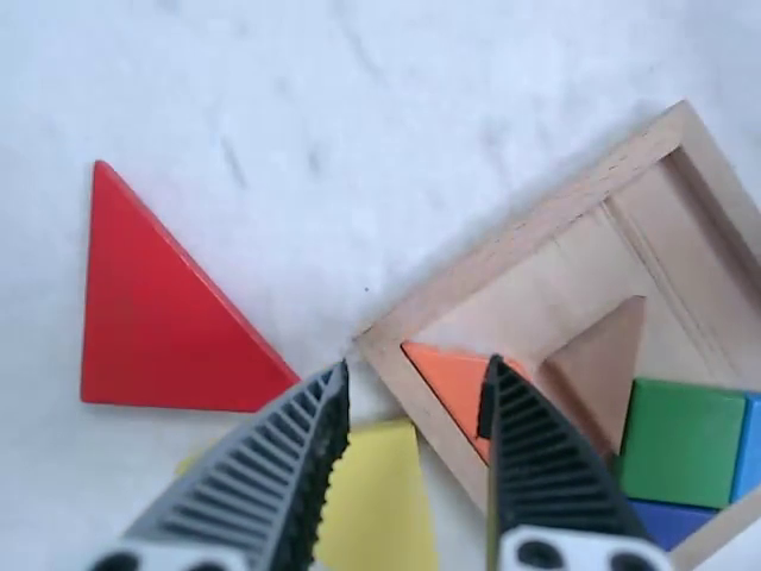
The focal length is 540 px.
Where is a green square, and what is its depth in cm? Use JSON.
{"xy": [683, 427], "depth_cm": 16.2}
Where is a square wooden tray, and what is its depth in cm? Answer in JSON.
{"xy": [659, 223], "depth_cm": 16.6}
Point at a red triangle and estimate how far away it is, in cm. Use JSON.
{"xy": [170, 344], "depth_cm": 15.4}
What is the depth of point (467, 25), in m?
0.161
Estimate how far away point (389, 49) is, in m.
0.161
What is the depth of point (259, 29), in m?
0.159
